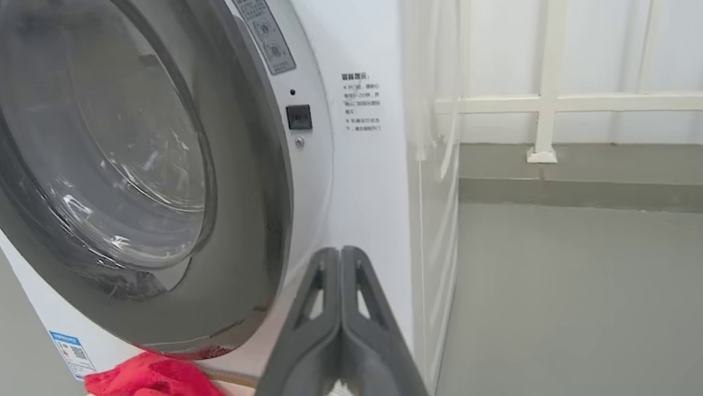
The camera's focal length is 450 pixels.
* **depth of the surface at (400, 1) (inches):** 13.2
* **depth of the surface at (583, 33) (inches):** 46.5
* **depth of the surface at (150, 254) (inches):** 21.0
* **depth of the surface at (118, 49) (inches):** 18.1
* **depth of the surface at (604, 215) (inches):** 45.8
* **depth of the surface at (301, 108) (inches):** 16.0
